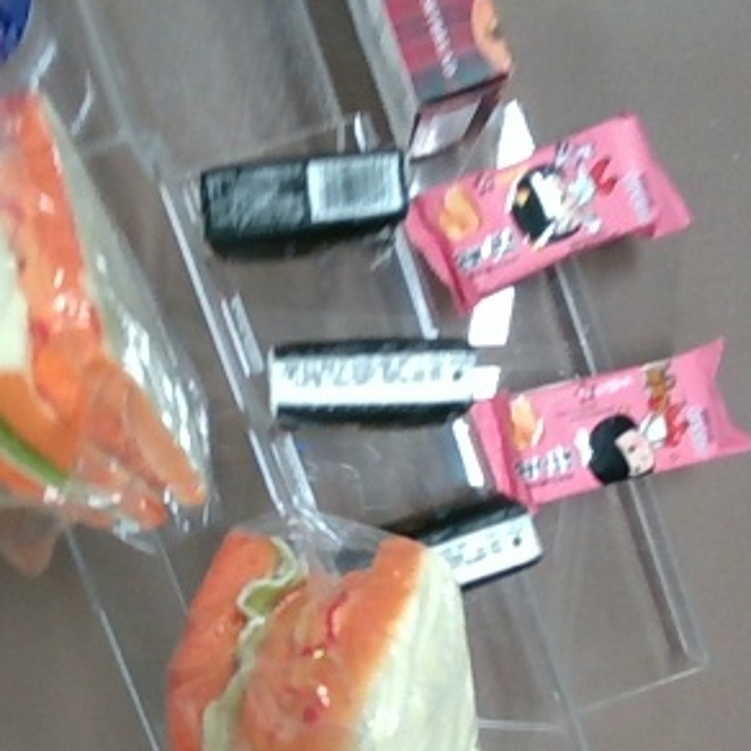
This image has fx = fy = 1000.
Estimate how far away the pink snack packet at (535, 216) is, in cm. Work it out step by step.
True span ≈ 11.1 cm
Edges: (425, 259), (662, 168)
Apparent span = √((662 − 425)² + (259 − 168)²) = 254 px
Distance from the camera = focal length × true span / apparent span = 1000 × 11.1 / 254 = 43.7 cm
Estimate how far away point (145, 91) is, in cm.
47.3
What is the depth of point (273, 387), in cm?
35.2
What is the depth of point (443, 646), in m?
0.166
